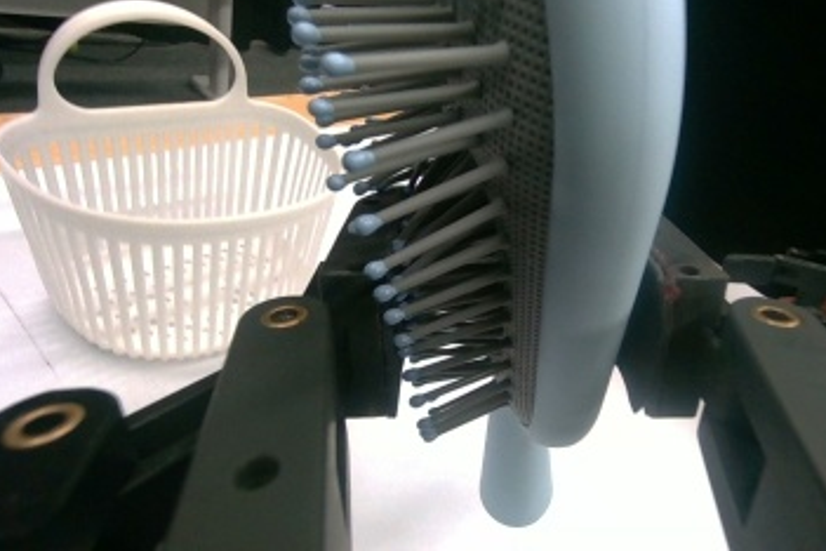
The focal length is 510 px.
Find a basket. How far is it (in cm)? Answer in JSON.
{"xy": [154, 222], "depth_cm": 19.2}
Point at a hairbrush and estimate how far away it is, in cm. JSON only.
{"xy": [589, 222], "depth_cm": 7.0}
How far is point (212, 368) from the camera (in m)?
0.261
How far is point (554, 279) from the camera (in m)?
0.077
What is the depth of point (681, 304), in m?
0.083
